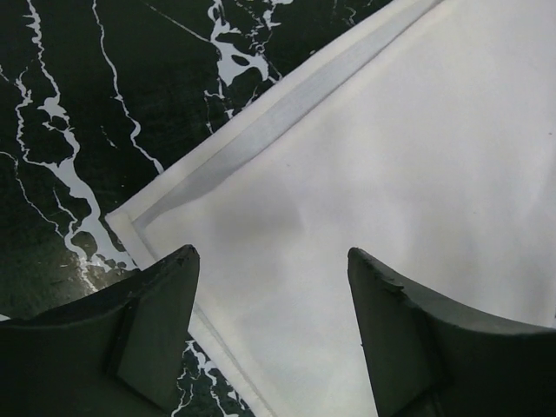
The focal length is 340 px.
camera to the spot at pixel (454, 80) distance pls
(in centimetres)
22.4 centimetres
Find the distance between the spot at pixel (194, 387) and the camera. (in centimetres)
19.3 centimetres
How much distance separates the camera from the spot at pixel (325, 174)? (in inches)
7.9 inches
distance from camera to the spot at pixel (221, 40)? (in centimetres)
17.6 centimetres
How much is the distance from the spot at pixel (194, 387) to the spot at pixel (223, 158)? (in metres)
0.132 metres
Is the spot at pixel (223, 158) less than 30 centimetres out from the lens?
yes
